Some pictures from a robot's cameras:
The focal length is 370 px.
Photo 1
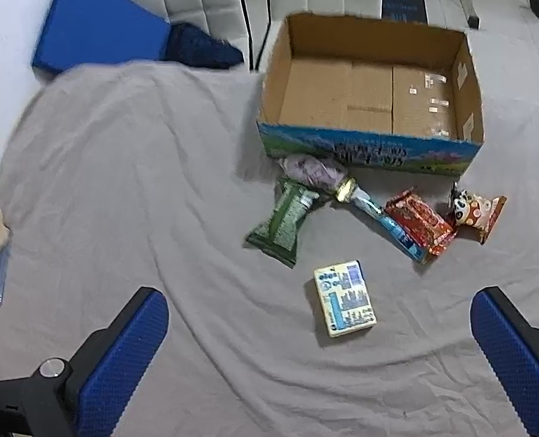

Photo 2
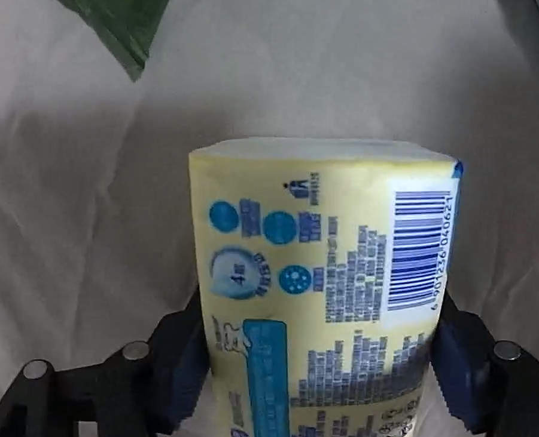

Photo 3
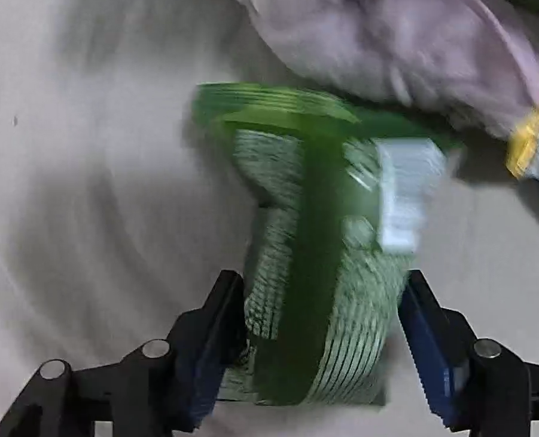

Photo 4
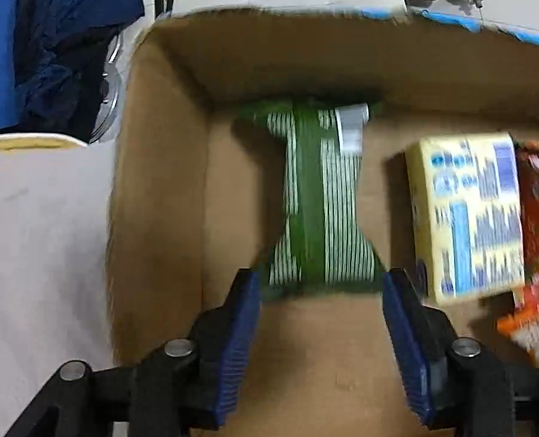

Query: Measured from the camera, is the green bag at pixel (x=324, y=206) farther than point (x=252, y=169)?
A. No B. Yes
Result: A
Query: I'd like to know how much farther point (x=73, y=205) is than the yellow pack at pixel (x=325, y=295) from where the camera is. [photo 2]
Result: 1.0 inches.
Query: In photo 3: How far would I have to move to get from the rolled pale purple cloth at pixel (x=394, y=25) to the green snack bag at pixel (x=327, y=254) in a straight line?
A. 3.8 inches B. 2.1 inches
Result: B
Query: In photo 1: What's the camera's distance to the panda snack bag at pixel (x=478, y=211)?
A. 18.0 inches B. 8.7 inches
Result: A
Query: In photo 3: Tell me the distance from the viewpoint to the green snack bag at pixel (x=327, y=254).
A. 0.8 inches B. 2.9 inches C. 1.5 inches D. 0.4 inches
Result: B
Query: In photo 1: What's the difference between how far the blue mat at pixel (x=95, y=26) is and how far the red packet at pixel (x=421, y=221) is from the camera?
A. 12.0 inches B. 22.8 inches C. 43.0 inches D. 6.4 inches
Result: A
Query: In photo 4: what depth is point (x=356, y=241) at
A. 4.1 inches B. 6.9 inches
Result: B
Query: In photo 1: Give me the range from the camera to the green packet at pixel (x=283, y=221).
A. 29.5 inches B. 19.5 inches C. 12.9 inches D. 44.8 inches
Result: B
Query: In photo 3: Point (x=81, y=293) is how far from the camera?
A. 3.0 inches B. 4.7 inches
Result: B
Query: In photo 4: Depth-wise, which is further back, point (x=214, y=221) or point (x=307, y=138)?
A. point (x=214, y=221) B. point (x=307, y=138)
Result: A
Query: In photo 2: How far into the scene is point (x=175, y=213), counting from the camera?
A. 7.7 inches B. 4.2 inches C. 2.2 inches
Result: B
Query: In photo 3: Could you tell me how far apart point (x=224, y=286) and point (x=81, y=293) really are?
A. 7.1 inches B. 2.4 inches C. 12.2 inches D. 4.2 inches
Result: B
